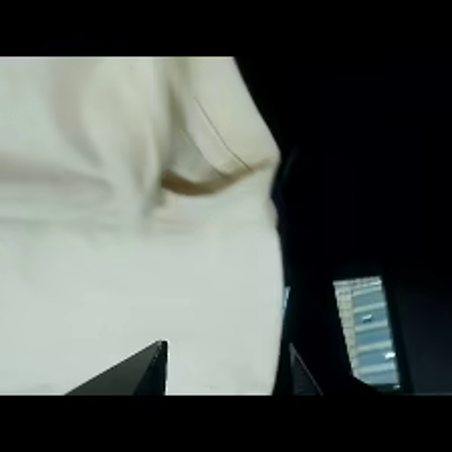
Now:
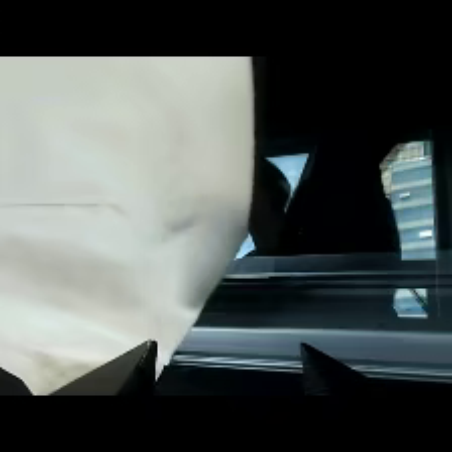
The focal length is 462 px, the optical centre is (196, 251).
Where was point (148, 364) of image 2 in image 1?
on the gripper
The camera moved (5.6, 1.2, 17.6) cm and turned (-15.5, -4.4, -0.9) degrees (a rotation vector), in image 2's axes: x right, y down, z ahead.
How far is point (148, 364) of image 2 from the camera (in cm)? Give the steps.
Match in image 1: it moves with the camera, so can't triangulate
Depth by eye ≈ 17.9 cm
